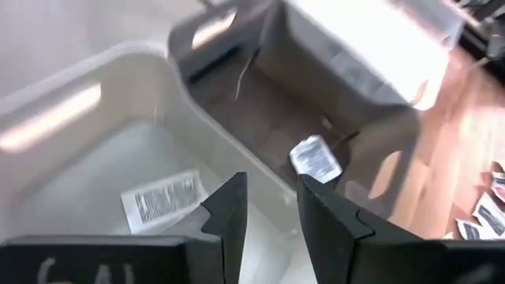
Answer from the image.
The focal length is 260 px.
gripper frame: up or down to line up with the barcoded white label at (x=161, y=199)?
Down
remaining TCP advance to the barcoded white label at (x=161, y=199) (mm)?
73 millimeters
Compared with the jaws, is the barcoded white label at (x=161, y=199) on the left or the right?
Left
